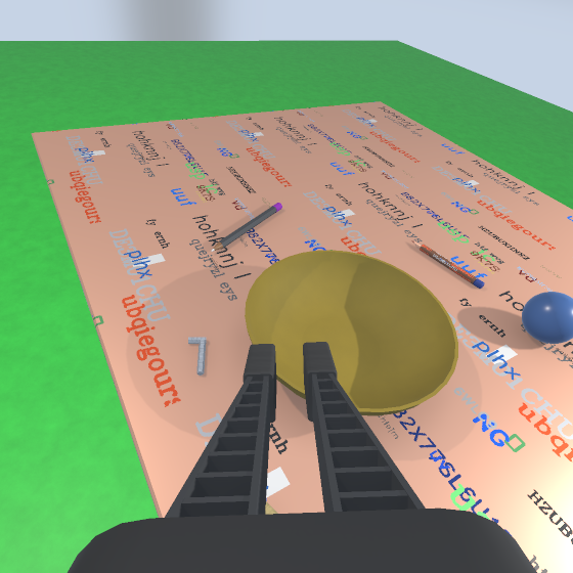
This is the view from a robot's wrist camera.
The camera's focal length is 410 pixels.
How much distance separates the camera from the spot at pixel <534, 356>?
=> 0.438 m
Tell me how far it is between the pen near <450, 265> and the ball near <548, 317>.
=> 0.135 m
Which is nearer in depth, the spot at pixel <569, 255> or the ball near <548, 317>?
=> The ball near <548, 317>
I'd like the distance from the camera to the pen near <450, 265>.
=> 0.528 m
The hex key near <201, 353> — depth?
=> 0.381 m
